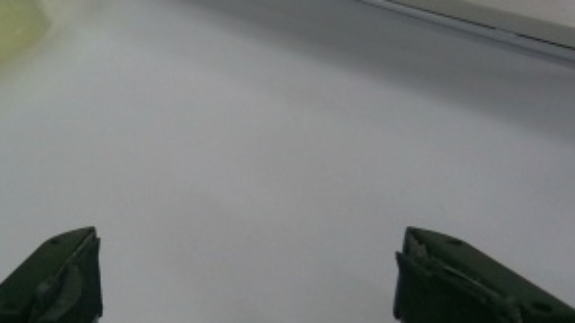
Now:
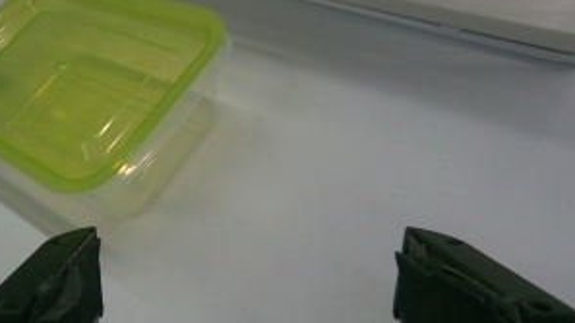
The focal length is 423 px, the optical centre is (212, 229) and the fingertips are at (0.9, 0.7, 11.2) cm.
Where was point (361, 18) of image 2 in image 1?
[404, 17]
